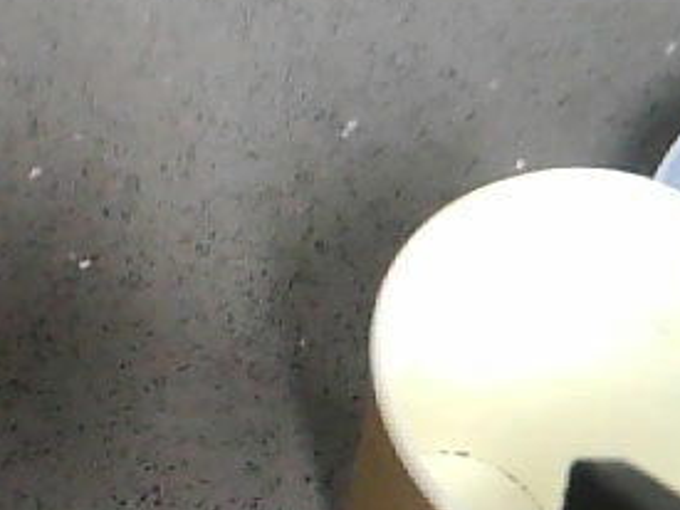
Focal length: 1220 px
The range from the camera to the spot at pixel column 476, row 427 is 0.33 metres.
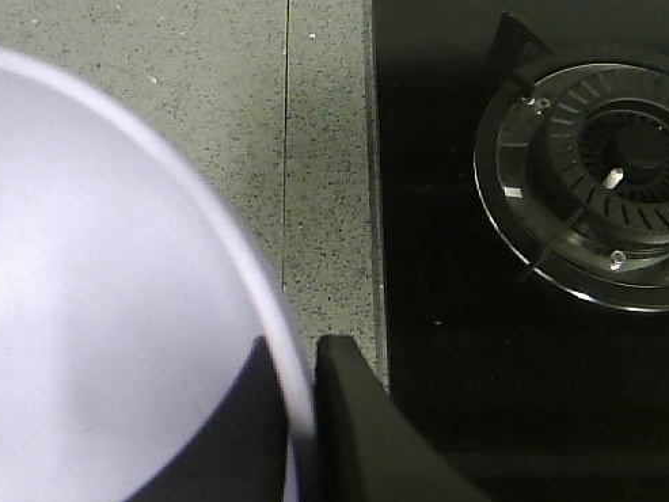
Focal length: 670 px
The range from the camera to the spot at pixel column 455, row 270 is 0.39 metres.
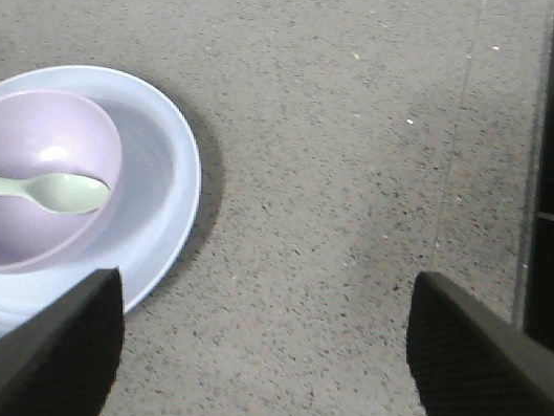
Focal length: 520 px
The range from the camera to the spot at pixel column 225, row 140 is 0.40 metres.
